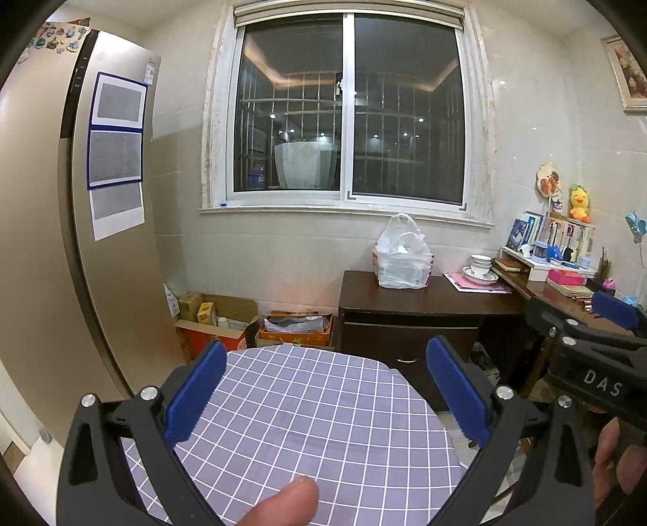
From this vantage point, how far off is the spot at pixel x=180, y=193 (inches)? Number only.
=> 49.5
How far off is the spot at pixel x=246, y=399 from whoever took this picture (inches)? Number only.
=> 15.9
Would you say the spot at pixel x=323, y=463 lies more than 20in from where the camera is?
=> No.
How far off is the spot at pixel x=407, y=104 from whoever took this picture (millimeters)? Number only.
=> 1053
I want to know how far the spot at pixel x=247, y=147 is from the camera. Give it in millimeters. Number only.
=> 1286
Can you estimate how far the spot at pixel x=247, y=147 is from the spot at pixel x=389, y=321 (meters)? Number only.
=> 1.213
